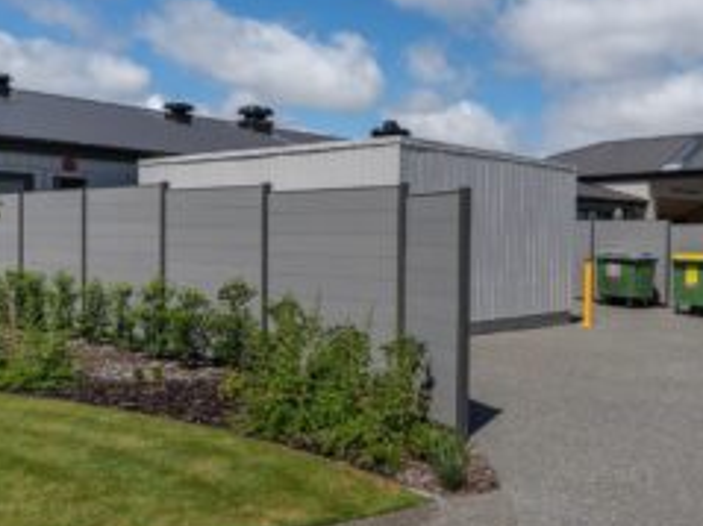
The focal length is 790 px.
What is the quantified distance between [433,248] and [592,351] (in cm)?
608

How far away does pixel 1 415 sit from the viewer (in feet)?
25.3

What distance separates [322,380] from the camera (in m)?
7.04

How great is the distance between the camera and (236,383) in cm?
780

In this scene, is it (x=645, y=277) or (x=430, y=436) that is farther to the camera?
(x=645, y=277)

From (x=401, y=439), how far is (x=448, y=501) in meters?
0.87

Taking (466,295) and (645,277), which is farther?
(645,277)

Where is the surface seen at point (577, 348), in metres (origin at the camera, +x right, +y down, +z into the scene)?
(3.68, 1.38, 12.22)

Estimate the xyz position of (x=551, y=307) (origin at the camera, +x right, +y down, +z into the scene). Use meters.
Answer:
(4.00, 0.88, 15.11)

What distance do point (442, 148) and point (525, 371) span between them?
4.37 meters

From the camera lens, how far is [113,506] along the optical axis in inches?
214

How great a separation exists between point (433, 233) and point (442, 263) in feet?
0.95

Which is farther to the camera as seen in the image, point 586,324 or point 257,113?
point 257,113

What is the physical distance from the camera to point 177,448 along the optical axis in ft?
21.7

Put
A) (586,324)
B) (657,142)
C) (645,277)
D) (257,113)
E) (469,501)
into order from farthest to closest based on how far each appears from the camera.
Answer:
(657,142)
(257,113)
(645,277)
(586,324)
(469,501)

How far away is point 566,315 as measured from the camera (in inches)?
608

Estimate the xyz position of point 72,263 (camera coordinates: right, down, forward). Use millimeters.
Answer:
(-4235, 2, 13220)

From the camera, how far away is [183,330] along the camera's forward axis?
10.1 meters

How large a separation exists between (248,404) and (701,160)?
36.6 meters

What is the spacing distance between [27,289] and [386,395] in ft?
24.8

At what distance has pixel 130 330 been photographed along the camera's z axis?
11169mm

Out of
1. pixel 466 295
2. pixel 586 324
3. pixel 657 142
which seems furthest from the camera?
pixel 657 142

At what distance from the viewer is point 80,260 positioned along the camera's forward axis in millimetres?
12987
